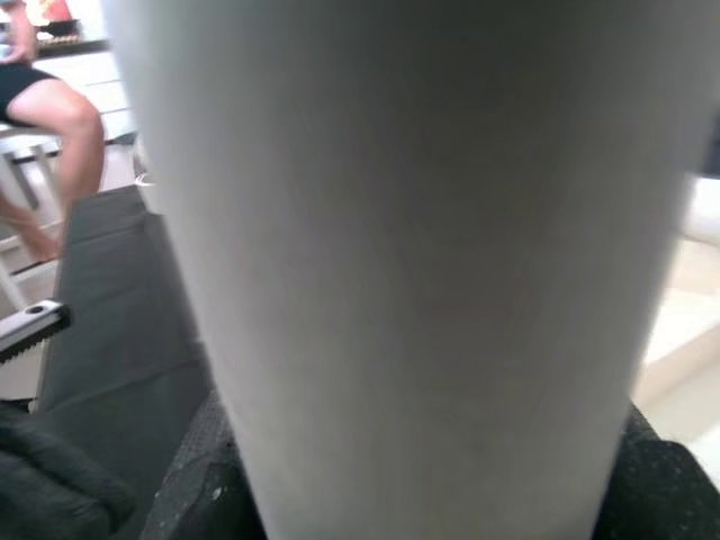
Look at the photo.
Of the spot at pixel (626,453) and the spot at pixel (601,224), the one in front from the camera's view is the spot at pixel (601,224).
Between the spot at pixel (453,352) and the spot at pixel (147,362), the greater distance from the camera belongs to the spot at pixel (147,362).
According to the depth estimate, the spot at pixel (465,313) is 4.6 centimetres from the camera.
